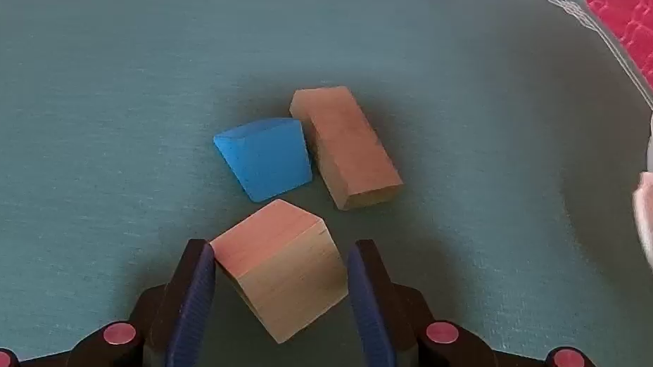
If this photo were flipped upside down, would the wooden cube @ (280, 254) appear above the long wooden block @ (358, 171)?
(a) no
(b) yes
b
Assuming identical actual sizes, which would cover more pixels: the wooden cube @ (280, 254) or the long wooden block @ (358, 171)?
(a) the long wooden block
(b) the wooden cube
b
